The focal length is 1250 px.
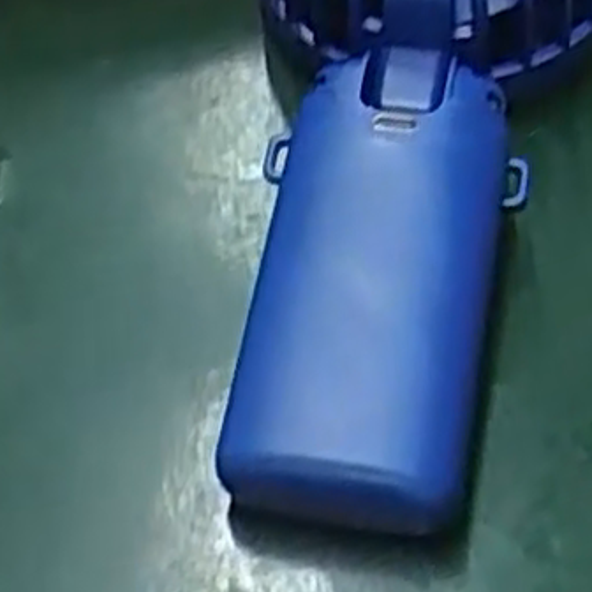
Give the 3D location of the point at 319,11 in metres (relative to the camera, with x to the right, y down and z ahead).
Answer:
(0.005, -0.062, 0.273)

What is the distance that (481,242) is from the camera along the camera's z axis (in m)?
0.23

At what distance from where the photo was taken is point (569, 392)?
0.25m

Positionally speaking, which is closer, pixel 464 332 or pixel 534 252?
pixel 464 332

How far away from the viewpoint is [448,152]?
0.24m

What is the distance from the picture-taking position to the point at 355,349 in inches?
8.90

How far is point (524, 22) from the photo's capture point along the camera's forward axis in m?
0.26

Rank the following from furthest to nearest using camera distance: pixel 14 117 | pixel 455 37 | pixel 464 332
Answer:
1. pixel 14 117
2. pixel 455 37
3. pixel 464 332

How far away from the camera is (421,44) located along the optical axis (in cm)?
26.1

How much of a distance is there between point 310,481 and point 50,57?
137 mm

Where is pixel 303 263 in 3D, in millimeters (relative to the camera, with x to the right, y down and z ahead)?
(2, -6, 239)

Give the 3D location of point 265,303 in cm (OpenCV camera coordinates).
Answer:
(-0.6, 0.2, 23.7)

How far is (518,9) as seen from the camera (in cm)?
26.3

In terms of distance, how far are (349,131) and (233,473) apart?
0.07 meters

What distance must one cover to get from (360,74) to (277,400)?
7.1 centimetres

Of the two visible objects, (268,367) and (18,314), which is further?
(18,314)

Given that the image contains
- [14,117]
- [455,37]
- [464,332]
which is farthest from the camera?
[14,117]

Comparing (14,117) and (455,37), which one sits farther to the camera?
(14,117)

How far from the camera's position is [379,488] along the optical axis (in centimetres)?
21.9

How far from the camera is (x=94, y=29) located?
1.007ft

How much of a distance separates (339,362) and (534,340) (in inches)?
2.01

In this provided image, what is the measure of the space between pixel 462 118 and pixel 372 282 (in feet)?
0.13
